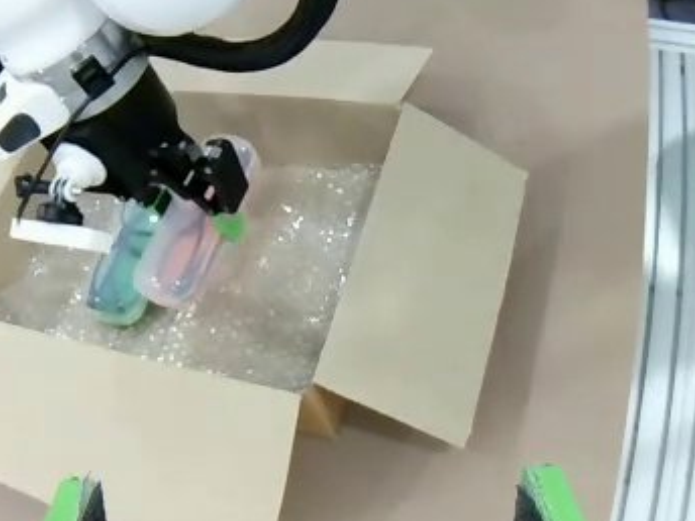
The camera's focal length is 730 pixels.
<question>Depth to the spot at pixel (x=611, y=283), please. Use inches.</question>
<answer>Roughly 22.6 inches.</answer>
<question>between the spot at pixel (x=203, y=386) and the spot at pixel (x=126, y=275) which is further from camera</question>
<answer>The spot at pixel (x=126, y=275).</answer>
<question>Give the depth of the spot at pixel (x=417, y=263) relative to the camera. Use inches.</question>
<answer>Roughly 20.4 inches.</answer>
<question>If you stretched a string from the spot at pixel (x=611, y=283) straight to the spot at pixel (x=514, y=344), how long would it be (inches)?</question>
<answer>Roughly 3.8 inches.</answer>
